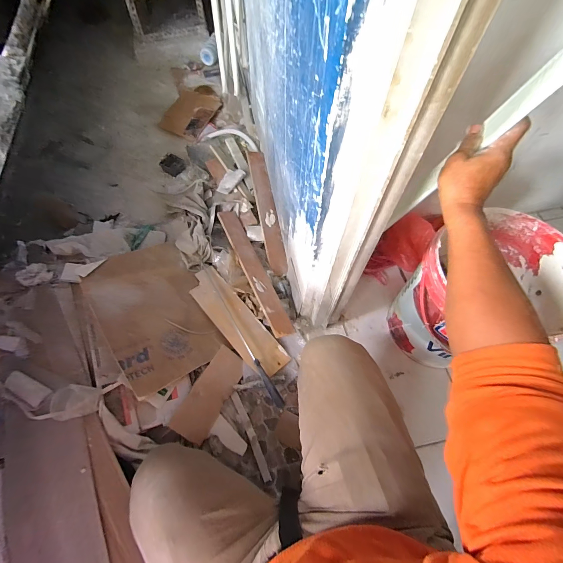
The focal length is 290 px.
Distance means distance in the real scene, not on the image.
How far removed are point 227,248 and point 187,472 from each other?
640mm

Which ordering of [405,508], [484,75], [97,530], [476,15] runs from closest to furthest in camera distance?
[476,15]
[405,508]
[97,530]
[484,75]

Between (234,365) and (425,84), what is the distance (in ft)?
2.525

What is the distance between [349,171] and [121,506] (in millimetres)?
801

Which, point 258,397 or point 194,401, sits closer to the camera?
point 194,401

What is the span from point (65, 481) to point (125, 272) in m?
0.507

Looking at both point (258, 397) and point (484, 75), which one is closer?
point (484, 75)

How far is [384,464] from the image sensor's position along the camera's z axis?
455 millimetres

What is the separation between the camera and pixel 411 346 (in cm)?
84.1

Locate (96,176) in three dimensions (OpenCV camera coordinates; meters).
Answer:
(-0.752, -0.424, 1.192)

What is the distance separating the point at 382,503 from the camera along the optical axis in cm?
43.4

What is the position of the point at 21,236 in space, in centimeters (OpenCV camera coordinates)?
(-90.8, -15.7, 101.7)

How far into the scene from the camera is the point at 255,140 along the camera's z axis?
121.8 cm

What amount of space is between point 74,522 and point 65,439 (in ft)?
0.525

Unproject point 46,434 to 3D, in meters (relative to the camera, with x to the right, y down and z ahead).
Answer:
(-0.515, 0.337, 0.631)

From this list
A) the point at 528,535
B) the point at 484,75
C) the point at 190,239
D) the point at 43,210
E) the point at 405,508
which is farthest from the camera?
the point at 43,210

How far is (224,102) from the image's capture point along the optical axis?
4.802ft

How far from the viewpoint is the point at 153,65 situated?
160.8 cm

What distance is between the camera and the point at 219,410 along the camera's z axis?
0.791m

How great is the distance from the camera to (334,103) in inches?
13.47

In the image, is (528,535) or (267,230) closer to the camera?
(528,535)

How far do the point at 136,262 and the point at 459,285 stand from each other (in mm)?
840

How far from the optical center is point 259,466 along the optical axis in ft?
2.501
